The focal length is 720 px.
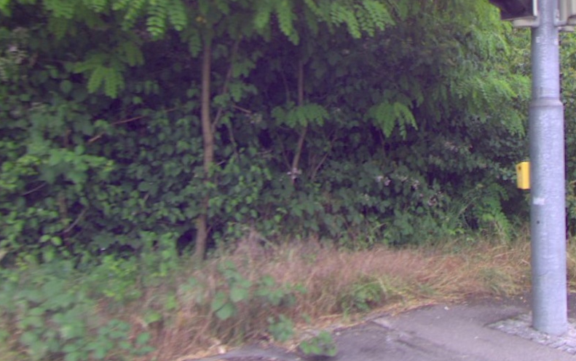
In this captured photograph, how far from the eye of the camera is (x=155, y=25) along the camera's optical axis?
16.4ft

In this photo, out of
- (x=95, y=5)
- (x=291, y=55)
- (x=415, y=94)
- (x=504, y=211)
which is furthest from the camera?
(x=504, y=211)

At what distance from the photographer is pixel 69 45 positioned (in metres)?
5.51

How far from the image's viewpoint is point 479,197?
7.81 meters

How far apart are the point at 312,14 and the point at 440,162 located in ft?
7.59

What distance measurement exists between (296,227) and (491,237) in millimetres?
2179

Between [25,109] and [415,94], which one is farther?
[415,94]

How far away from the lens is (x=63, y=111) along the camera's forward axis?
5.38 m

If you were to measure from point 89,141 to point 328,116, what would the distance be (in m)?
2.16

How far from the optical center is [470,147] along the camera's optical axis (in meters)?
7.91

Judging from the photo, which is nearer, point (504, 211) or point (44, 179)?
point (44, 179)

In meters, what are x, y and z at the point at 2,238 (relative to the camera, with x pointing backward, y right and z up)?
(-5.97, -2.35, -0.46)

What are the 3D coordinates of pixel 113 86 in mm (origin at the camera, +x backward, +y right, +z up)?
(-5314, -1295, 673)

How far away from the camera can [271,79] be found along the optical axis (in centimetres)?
718

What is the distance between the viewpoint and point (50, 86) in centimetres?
546

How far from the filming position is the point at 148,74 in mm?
5731

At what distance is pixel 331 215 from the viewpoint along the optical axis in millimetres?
6727

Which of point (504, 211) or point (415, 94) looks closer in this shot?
point (415, 94)

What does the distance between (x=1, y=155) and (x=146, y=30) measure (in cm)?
146

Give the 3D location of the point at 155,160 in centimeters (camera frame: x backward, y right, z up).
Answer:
(-601, -110, 17)

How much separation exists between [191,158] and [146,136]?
17.3 inches

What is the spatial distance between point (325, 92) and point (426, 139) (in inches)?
51.4

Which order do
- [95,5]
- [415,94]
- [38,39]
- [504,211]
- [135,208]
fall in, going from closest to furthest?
[95,5], [38,39], [135,208], [415,94], [504,211]
